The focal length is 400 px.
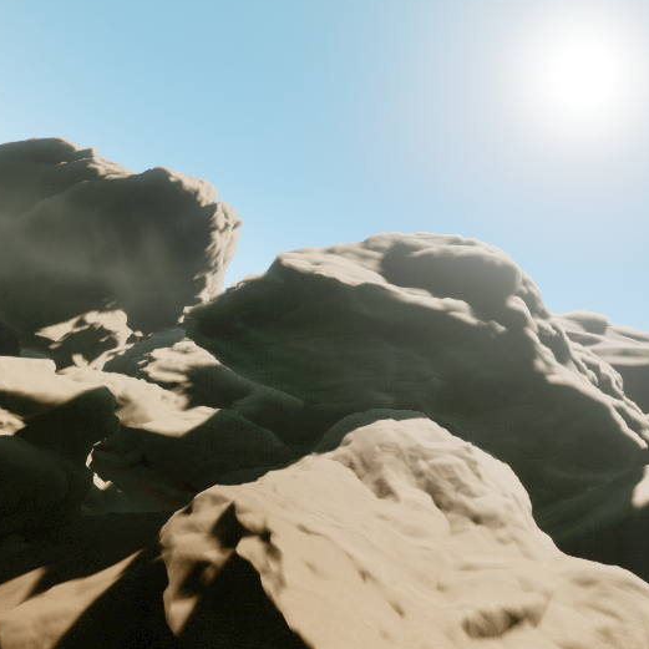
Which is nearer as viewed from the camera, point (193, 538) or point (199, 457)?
point (193, 538)

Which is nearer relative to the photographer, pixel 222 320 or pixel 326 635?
pixel 326 635

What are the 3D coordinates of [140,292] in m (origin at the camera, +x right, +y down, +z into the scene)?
(-25.20, -4.56, 54.29)

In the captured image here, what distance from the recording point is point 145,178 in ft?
156

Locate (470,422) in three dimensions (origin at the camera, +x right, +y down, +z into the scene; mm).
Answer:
(10244, 6830, 28495)

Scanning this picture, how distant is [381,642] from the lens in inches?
256

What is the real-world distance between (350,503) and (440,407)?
19218 millimetres

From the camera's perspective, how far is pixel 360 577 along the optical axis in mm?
7683

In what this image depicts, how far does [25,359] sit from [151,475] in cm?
1499

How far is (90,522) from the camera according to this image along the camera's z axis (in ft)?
34.8

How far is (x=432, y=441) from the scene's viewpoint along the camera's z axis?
13847 millimetres

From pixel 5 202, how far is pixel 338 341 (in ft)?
165

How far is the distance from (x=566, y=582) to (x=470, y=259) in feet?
77.8

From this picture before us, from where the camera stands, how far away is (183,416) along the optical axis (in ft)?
127

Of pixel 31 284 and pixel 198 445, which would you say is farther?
pixel 31 284

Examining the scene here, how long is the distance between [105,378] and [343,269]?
30479 millimetres

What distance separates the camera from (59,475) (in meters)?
18.9

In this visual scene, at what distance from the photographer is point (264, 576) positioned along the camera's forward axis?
284 inches

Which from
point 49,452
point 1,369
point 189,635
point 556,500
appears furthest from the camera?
point 556,500

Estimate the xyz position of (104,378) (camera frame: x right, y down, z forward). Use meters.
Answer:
(-22.14, 5.27, 40.39)

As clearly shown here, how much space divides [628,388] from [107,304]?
64234 millimetres

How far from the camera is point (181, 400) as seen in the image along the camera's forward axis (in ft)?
139

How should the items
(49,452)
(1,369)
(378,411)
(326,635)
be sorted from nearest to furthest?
(326,635) → (378,411) → (49,452) → (1,369)
